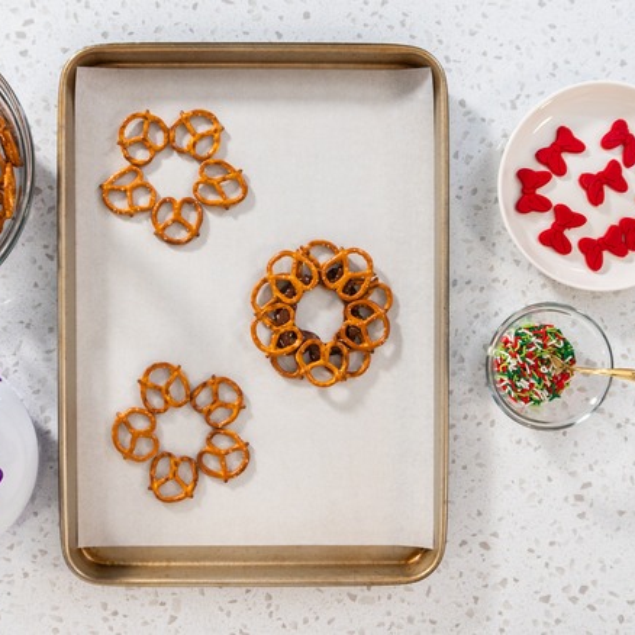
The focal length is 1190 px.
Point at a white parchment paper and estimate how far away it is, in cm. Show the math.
Location: (206, 308)
Opposite edges: (258, 542), (263, 73)
Span in pixels = √((263 - 258)² + (542 - 73)²) = 469 px
Real span ≈ 30.2 cm
Distance = focal length × real span / span in pixels = 1190 × 30.2 / 469 = 76.6 cm
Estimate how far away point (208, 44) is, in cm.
74.7
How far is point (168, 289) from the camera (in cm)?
76.1
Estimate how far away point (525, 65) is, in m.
0.78
